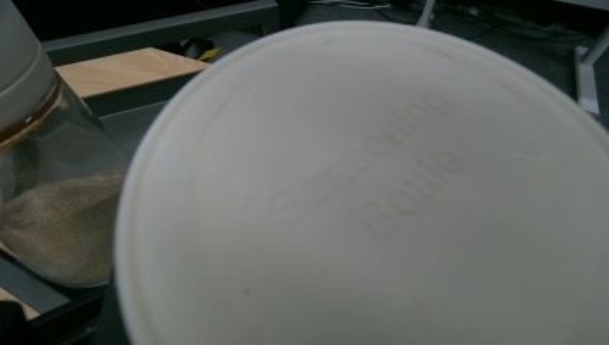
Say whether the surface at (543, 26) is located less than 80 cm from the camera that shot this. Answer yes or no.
No.
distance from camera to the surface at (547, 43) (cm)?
Maybe 182.9 cm.
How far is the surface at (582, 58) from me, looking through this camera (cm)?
Its depth is about 165.6 cm.
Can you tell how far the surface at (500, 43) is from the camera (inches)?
Close to 73.5 in.
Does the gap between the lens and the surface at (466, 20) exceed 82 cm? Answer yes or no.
Yes.
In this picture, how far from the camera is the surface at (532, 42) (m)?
Roughly 1.849 m.
